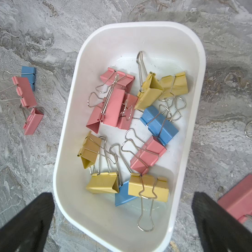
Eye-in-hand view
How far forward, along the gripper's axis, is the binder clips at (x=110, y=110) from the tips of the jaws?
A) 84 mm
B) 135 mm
B) 135 mm
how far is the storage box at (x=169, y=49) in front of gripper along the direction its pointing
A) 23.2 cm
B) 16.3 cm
B) 16.3 cm
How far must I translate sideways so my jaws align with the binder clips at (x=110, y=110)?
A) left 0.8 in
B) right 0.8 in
A) left 0.8 in
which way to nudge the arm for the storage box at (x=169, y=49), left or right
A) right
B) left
A) right
